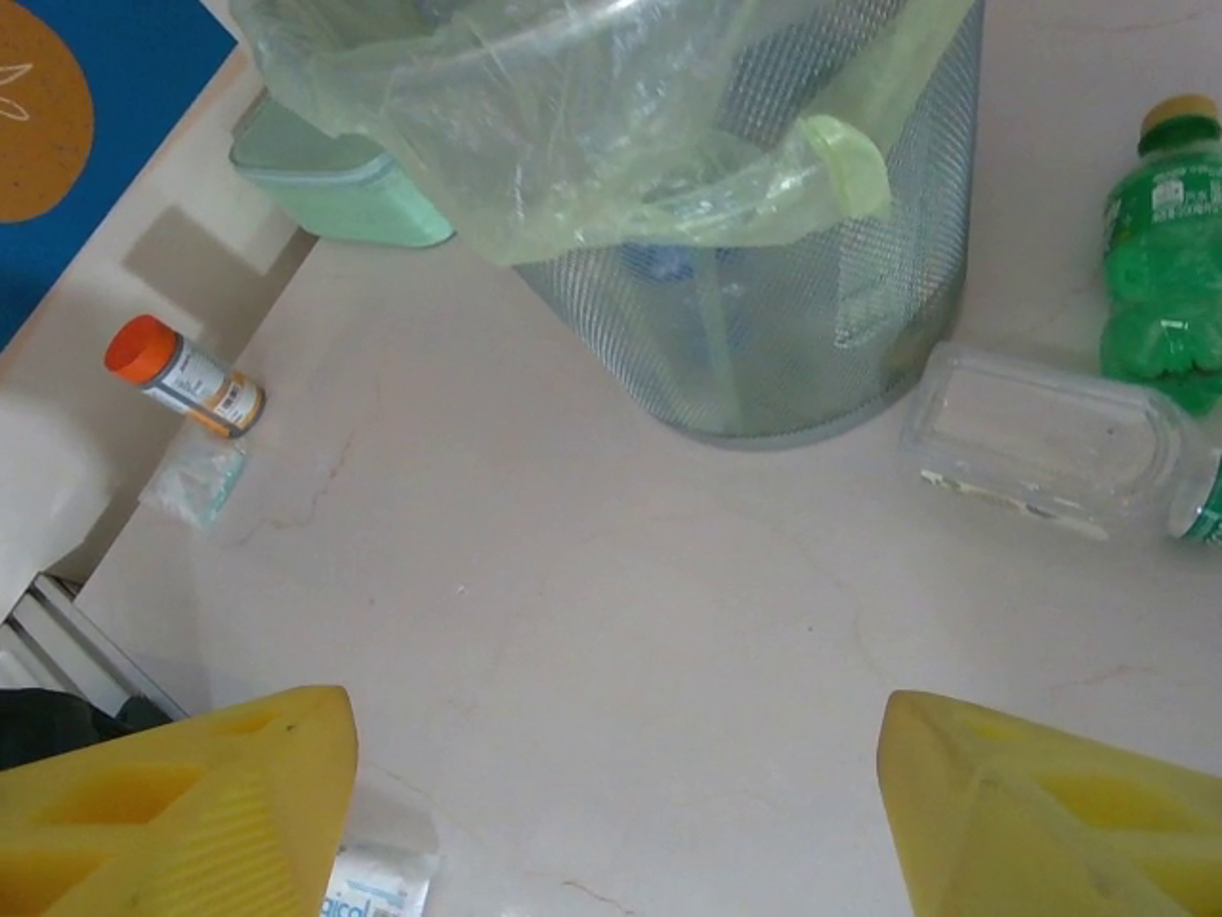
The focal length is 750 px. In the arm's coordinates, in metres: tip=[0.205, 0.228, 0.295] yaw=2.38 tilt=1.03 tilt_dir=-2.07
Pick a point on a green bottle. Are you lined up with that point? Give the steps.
Green bottle: pixel (1165, 211)
Spot straight below the gripper: (874, 830)
Gap right in the image ≈ 0.168 m
Gap up in the image ≈ 0.239 m
Image right, in the arm's axes = (cos(yaw), sin(yaw)) = (cos(2.38), sin(2.38)) = (-0.724, 0.690)
Image up, in the arm's axes = (-sin(yaw), cos(yaw)) = (-0.690, -0.724)
Move = gap right × image right + gap up × image up = 0.168 × (-0.724, 0.690) + 0.239 × (-0.690, -0.724) = (-0.287, -0.057) m
Target = tip + move = (0.205, 0.228) + (-0.287, -0.057) = (-0.082, 0.171) m
Length of the move = √((-0.287)² + (-0.057)²) = 0.293 m
Lined up (within 0.02 m)? 0.293 ≥ 0.02, so no
